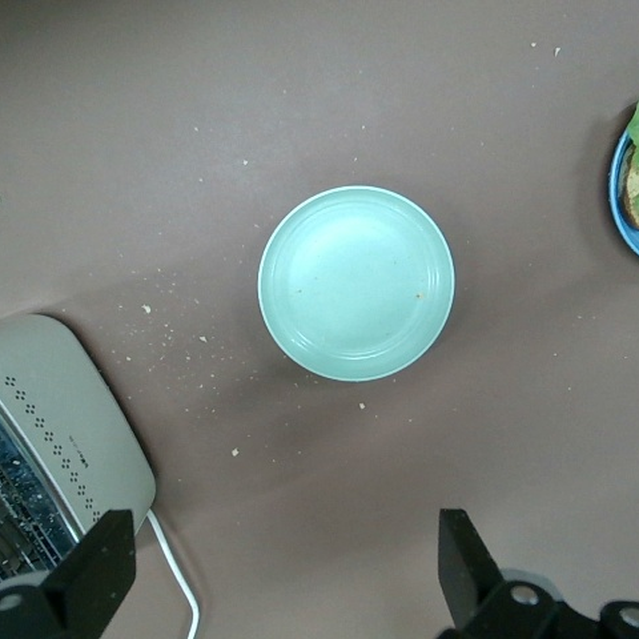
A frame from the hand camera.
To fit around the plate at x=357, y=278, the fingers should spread 199 mm.
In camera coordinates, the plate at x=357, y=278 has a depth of 534 mm.
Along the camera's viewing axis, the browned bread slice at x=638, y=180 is 500 mm out.
